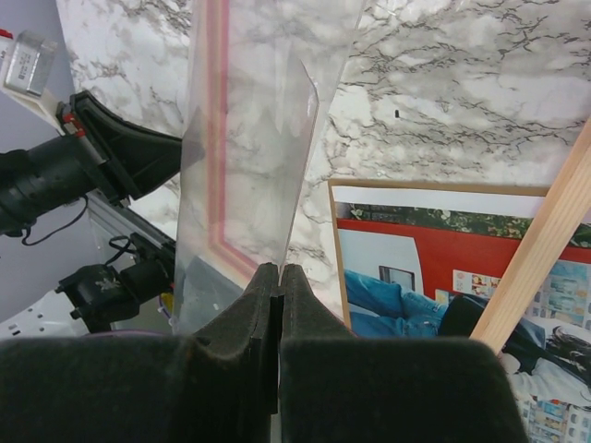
**Question:** Is the surface at (484, 172) further away from the camera than the surface at (280, 324)? (yes/no)
**Answer:** Yes

**Question:** How far into the scene is the surface at (533, 173), counting from the camera in m?
**Answer:** 0.215 m

**Question:** What's the z-distance of the surface at (504, 99) from the camera in m?
**Answer:** 0.212 m

**Question:** Is the separation between the surface at (499, 330) and the camera under 0.3 m? (yes/no)
**Answer:** Yes

**Question:** How far is the surface at (78, 363) from me, looking through this camera in m?
**Answer:** 0.032 m

**Question:** If you stretched a string from the surface at (504, 99) straight to the surface at (484, 172), how long would it be in m?
**Answer:** 0.046 m

**Question:** Compute the depth of the surface at (149, 89) in camera coordinates. In m, please.
**Answer:** 0.458 m

**Question:** From the surface at (533, 173), how far is the surface at (280, 324) in m?
**Answer:** 0.202 m

